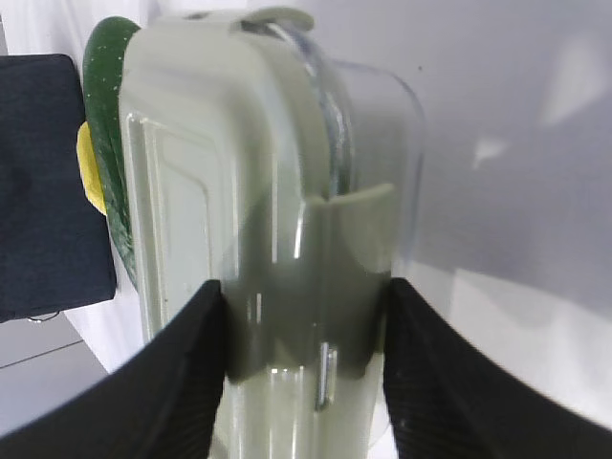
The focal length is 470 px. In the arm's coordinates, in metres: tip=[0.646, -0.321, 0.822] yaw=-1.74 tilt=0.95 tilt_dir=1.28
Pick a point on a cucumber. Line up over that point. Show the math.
Cucumber: at (105, 50)
Going straight down, the gripper lands at: (407, 270)
Error right in the picture ≈ -0.192 m
Error up in the picture ≈ 0.064 m
Picture right, in the arm's axes = (cos(yaw), sin(yaw)) = (cos(-1.74), sin(-1.74)) = (-0.168, -0.986)
Picture up, in the arm's axes = (-sin(yaw), cos(yaw)) = (0.986, -0.168)
Move = error right · picture right + error up · picture up = -0.192 · (-0.168, -0.986) + 0.064 · (0.986, -0.168) = (0.095, 0.179) m
Target = tip + move = (0.646, -0.321) + (0.095, 0.179) = (0.741, -0.142) m
Distance to move = √(0.095² + 0.179²) = 0.203 m
Lined up to begin with (within 0.02 m)? 0.203 ≥ 0.02, so no
